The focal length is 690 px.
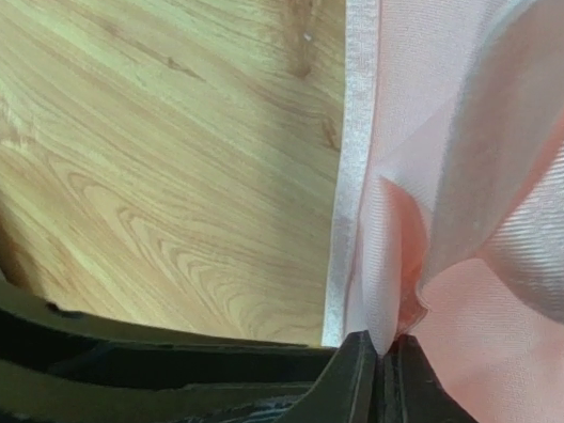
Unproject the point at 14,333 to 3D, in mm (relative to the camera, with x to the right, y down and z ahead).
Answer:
(-58, 27, 159)

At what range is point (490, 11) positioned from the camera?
0.145 meters

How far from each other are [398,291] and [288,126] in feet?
0.260

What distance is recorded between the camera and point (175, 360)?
0.570 feet

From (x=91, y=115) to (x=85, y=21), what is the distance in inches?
1.56

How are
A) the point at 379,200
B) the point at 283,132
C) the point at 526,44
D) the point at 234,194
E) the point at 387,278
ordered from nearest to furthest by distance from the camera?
the point at 526,44, the point at 387,278, the point at 379,200, the point at 283,132, the point at 234,194

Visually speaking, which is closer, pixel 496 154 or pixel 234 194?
pixel 496 154

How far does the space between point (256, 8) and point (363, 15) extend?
0.042 metres

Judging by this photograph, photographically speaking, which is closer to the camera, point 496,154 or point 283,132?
point 496,154

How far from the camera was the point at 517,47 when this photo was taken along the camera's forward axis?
126 millimetres

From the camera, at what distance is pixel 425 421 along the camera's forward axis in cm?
9.0

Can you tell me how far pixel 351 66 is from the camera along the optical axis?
0.593 feet

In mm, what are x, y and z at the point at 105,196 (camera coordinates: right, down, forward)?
(-77, -6, 322)

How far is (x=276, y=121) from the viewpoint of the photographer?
213mm

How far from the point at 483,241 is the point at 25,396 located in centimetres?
9.6

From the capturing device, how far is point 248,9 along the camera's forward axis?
0.679ft

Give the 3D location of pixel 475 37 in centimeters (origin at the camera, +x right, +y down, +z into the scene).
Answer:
(4.3, -3.8, 15.0)

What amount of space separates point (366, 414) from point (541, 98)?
0.072 metres

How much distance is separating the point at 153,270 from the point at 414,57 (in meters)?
0.180

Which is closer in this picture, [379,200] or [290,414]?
[290,414]

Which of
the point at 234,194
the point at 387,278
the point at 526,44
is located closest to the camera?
the point at 526,44

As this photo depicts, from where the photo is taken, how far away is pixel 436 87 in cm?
16.3

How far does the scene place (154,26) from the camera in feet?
0.811
